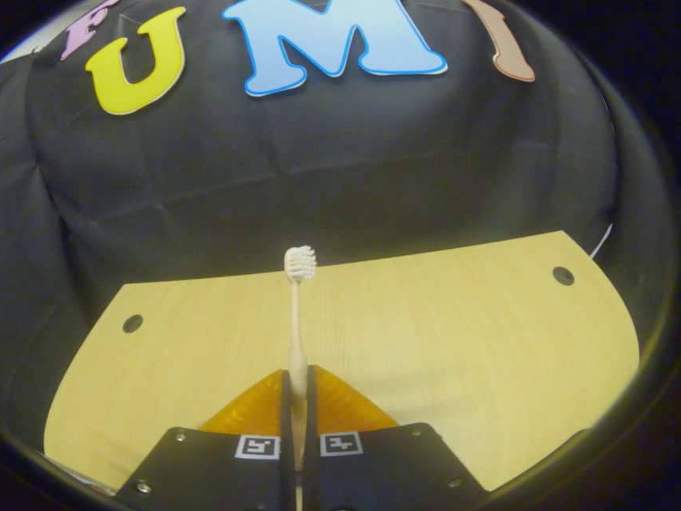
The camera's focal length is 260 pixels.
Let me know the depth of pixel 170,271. 61.8 centimeters
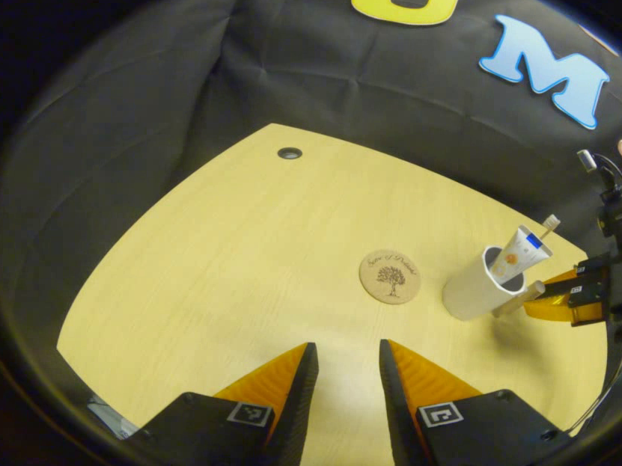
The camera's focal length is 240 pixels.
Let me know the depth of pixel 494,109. 39.4 centimeters
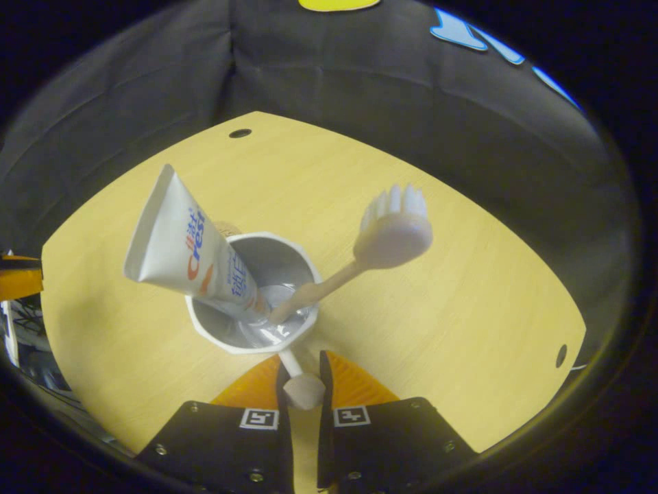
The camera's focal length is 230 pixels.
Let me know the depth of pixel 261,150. 44.9 centimeters
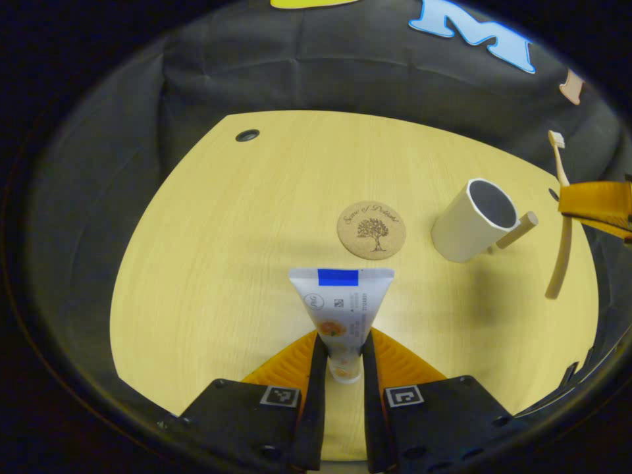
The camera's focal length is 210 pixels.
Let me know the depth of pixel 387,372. 7.6 centimeters
